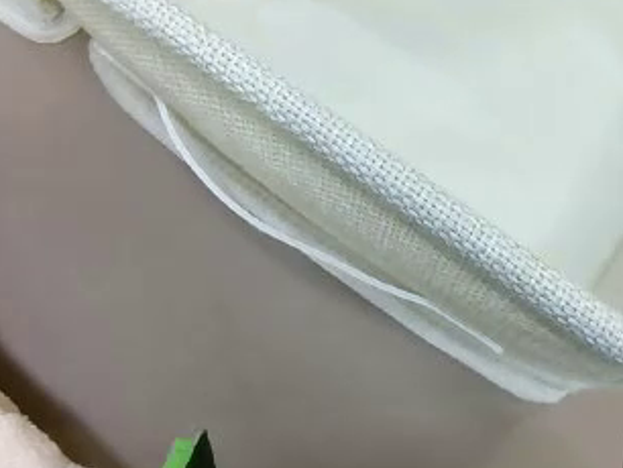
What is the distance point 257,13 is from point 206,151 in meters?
0.073

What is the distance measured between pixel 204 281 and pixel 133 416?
0.053 metres

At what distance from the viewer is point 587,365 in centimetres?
13.4

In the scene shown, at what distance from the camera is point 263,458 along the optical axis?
24.2cm

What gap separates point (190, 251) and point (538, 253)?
0.121 meters

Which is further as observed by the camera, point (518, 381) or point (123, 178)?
point (123, 178)

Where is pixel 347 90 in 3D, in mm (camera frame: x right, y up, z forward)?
(12, 51, 258)

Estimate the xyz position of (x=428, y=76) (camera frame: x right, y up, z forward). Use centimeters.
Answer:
(4.1, 5.7, 25.9)

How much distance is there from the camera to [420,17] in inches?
10.38

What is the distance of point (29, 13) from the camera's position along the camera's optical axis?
10.25 inches

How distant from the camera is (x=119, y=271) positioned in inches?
9.98

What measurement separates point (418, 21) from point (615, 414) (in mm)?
161

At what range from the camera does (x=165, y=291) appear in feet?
0.827

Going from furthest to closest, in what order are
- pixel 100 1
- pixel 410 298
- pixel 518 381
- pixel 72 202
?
pixel 72 202 > pixel 518 381 > pixel 410 298 > pixel 100 1

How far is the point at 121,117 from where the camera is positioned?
0.263 meters

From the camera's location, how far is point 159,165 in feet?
0.852

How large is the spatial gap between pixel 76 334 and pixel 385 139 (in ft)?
0.420

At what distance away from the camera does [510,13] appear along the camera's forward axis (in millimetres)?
265

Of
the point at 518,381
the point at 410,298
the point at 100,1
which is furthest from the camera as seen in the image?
the point at 518,381

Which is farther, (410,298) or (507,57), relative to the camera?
(507,57)

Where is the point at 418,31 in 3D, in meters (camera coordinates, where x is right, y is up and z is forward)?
(0.038, 0.075, 0.262)

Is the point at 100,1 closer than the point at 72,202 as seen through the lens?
Yes
